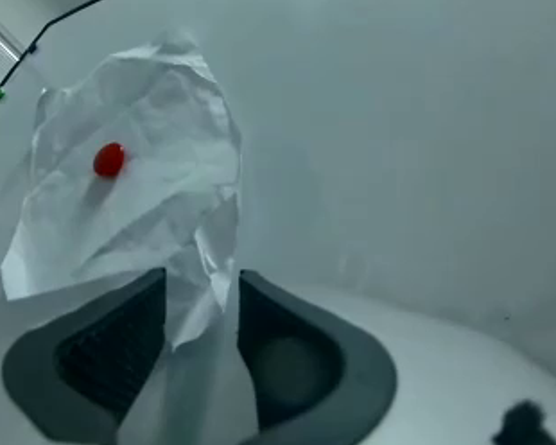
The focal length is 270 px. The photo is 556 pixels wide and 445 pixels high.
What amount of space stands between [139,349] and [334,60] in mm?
207

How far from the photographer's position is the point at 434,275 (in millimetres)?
132

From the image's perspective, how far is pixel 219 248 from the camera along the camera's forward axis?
0.15m

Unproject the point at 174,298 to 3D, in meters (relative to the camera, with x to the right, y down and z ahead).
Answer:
(-0.052, 0.042, 0.139)

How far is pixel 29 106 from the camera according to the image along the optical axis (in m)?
0.24

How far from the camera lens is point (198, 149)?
17.2 centimetres

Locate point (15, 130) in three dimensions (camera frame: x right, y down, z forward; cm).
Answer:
(-33.5, -9.9, 22.9)

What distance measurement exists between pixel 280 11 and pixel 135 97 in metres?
0.16

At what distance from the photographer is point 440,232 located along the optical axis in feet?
0.45

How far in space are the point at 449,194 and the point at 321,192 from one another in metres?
0.07

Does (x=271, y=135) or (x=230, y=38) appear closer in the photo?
(x=271, y=135)

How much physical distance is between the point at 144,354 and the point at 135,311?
0.83 inches

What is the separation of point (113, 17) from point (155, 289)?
17.24 inches

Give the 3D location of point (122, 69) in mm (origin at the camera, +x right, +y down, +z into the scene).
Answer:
(-155, -153, 214)

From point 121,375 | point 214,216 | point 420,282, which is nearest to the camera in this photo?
point 121,375

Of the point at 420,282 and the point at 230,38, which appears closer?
the point at 420,282

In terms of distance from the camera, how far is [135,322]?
83 mm

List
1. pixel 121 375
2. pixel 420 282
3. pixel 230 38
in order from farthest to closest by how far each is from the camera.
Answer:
1. pixel 230 38
2. pixel 420 282
3. pixel 121 375

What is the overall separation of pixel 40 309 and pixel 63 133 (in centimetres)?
17.0

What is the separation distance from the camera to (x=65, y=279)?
0.506ft

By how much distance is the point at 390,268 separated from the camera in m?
0.14

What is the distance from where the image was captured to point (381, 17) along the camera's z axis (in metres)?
0.19
